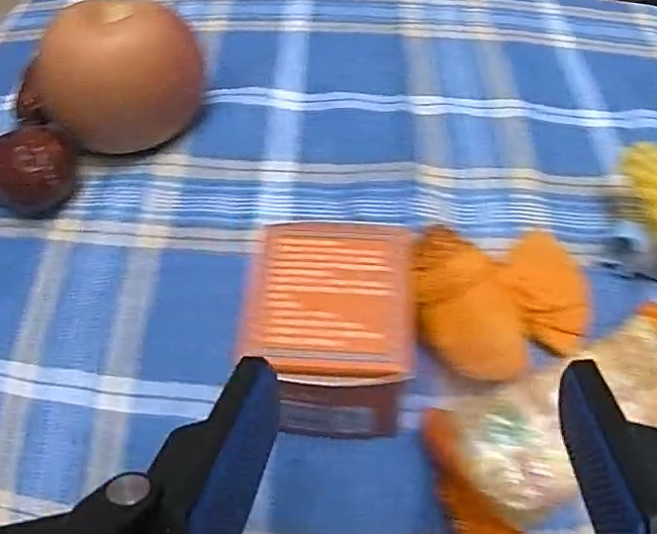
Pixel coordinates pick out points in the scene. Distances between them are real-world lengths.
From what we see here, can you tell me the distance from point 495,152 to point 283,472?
16.4 cm

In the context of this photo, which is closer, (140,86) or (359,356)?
(359,356)

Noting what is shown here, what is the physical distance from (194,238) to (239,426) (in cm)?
14.4

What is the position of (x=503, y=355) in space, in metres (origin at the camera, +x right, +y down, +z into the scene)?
(0.053, 0.028, 0.181)

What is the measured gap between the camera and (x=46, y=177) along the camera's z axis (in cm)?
22.7

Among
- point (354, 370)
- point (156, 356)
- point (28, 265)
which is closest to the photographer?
point (354, 370)

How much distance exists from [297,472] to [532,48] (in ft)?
0.837

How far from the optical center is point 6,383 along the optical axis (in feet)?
0.644

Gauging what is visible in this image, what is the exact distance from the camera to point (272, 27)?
0.321m

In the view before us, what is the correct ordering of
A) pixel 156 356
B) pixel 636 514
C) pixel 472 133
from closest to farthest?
pixel 636 514, pixel 156 356, pixel 472 133

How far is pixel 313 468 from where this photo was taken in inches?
7.10

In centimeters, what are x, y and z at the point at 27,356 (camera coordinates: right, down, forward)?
(-11.1, 3.4, 20.3)

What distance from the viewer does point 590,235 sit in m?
0.230

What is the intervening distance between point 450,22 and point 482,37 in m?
0.023

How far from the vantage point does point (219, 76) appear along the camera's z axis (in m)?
0.294

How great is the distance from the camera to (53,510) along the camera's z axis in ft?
0.559

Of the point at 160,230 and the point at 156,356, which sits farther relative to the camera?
the point at 160,230

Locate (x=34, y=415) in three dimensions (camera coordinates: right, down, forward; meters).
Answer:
(-0.103, 0.052, 0.190)

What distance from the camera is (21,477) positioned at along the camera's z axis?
176mm

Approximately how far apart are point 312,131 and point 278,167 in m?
0.027

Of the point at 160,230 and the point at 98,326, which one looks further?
the point at 160,230

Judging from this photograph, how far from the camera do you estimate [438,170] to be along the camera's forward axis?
25.3 centimetres

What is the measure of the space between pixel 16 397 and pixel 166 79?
0.445 ft
